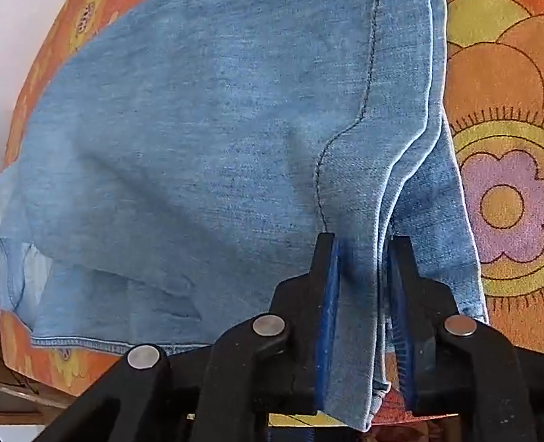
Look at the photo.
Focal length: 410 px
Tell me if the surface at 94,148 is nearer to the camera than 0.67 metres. yes
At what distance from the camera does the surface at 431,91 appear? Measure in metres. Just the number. 0.136
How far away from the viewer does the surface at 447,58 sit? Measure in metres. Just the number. 0.140
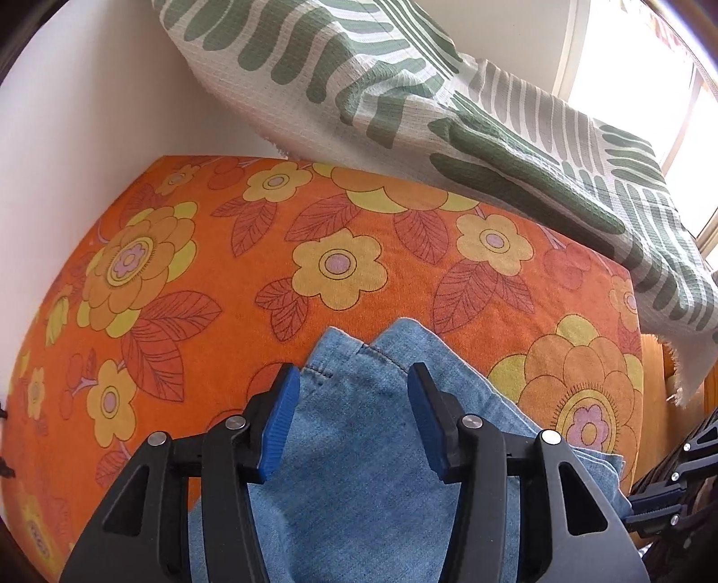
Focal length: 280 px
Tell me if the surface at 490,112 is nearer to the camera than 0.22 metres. no
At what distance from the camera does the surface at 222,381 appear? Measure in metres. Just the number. 0.145
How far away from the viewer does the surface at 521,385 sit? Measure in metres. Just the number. 0.136
